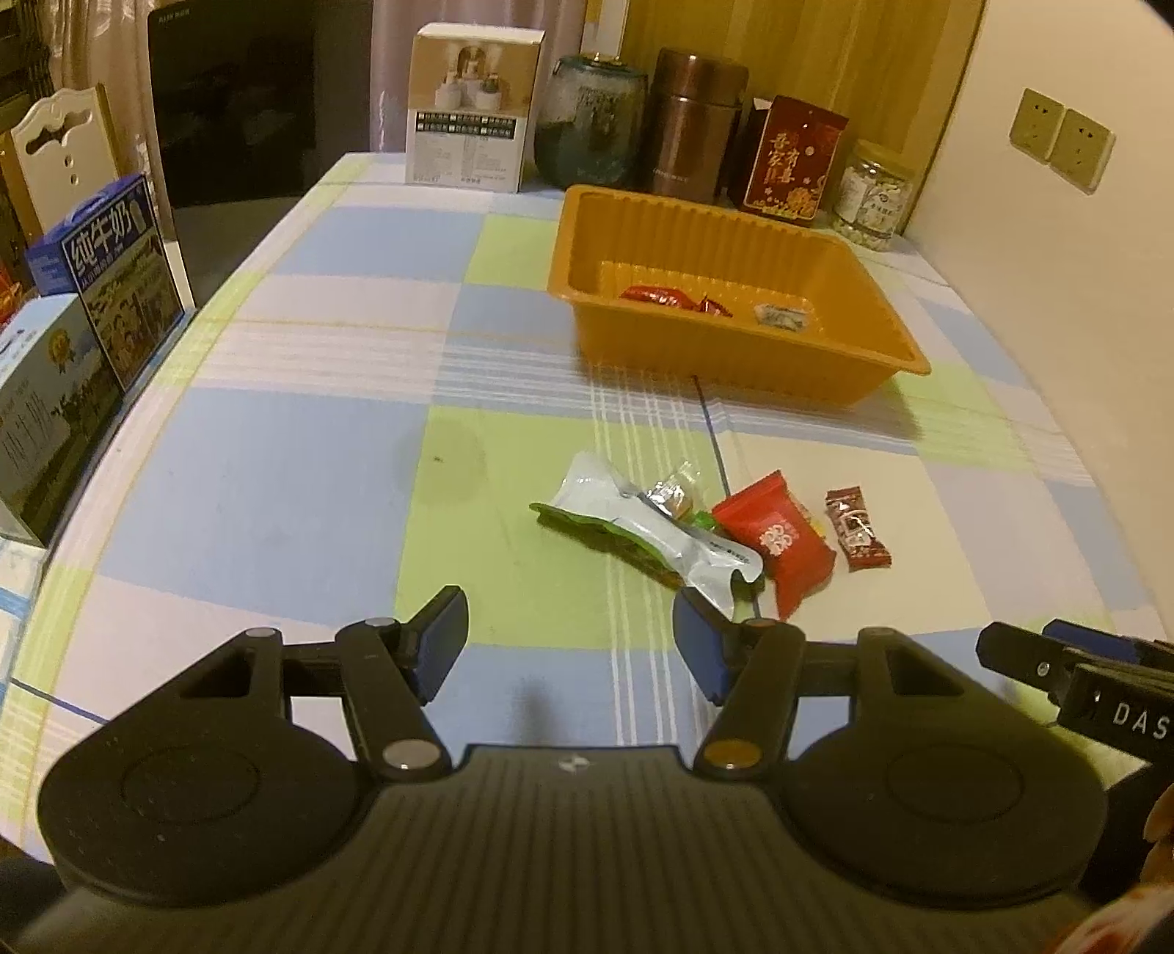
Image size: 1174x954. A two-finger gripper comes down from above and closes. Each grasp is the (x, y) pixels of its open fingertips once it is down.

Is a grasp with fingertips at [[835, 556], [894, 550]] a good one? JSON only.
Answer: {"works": true}

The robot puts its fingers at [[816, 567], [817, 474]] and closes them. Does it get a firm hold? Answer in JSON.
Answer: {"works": false, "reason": "slips"}

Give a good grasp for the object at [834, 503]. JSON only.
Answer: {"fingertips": [[822, 538], [877, 528]]}

